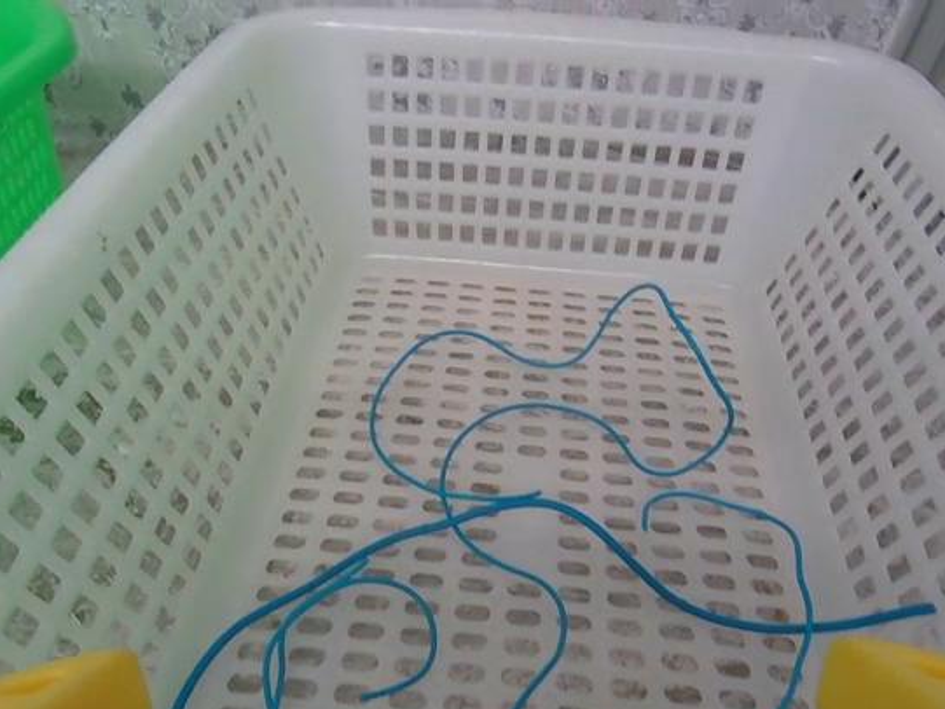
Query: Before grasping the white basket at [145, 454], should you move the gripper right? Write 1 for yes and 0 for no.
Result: 0
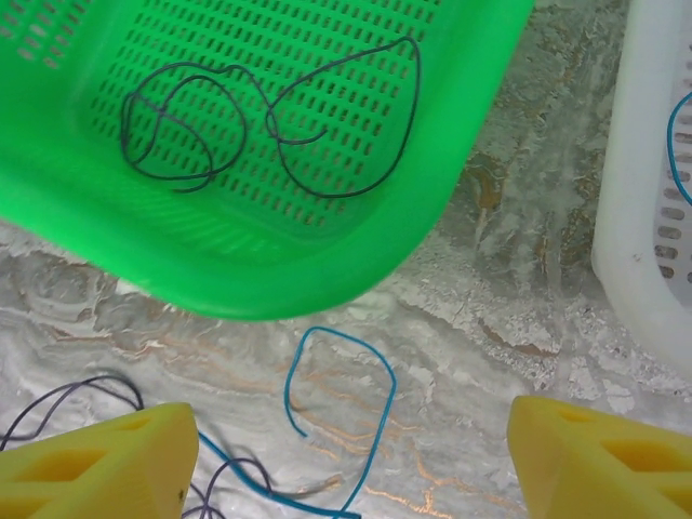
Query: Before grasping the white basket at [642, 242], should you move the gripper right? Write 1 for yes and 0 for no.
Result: 1
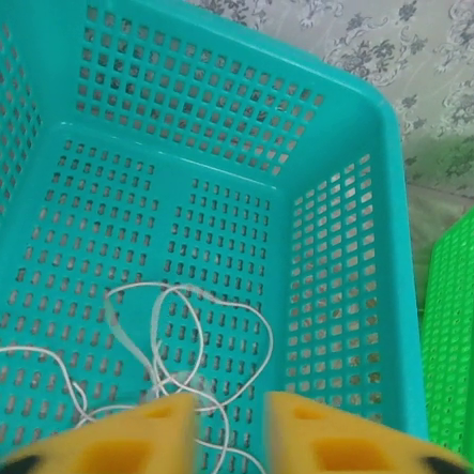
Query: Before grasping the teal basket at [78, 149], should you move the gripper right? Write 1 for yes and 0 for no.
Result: 0
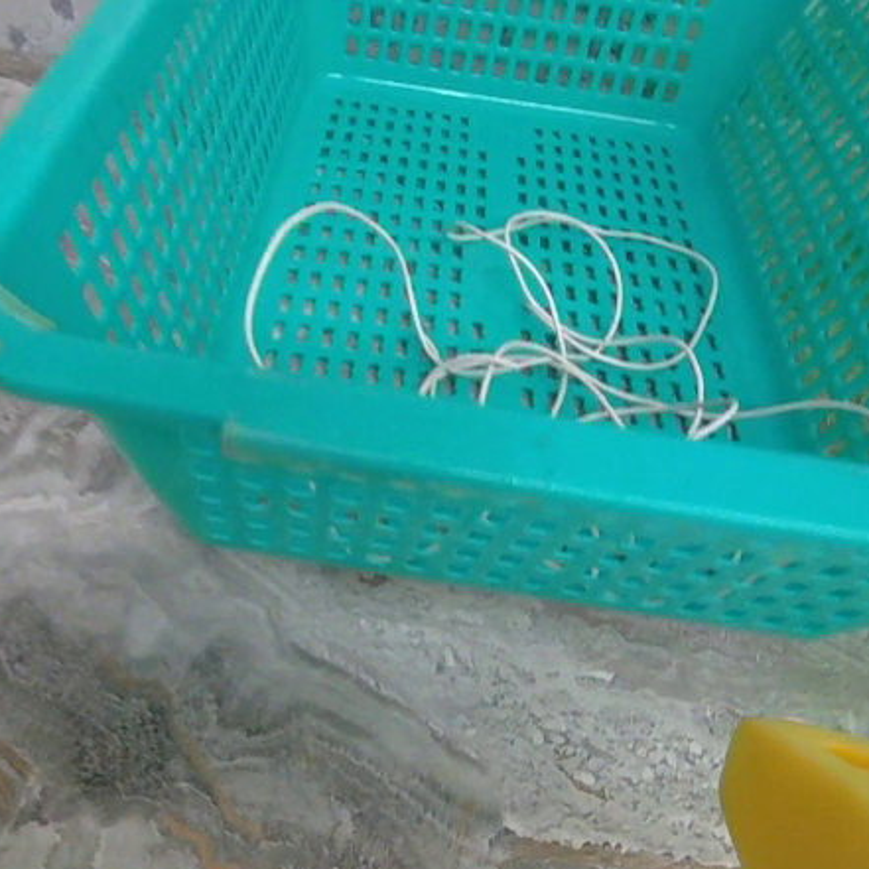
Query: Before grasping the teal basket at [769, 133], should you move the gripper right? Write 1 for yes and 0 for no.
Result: 1
